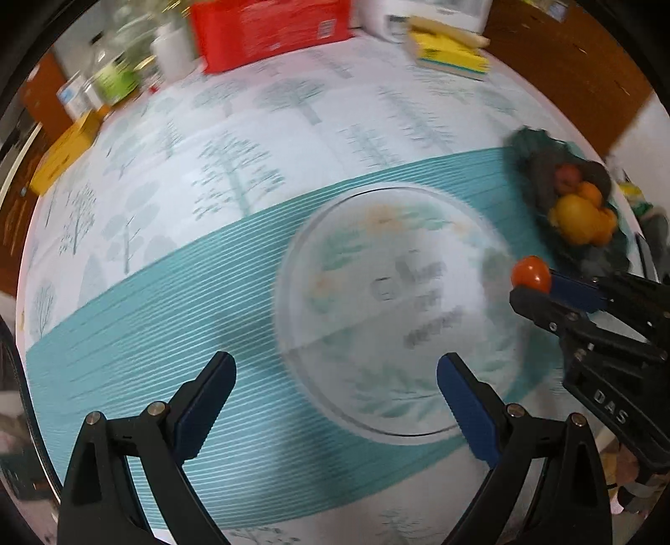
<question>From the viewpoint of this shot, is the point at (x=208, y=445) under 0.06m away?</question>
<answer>no</answer>
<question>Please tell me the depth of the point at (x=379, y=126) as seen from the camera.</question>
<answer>0.230m</answer>
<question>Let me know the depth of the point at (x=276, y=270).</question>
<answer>0.180m</answer>
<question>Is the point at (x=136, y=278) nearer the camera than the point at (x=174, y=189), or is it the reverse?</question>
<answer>the point at (x=136, y=278)</answer>
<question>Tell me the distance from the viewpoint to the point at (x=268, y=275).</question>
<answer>0.178m</answer>
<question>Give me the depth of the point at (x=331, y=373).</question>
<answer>0.159m</answer>
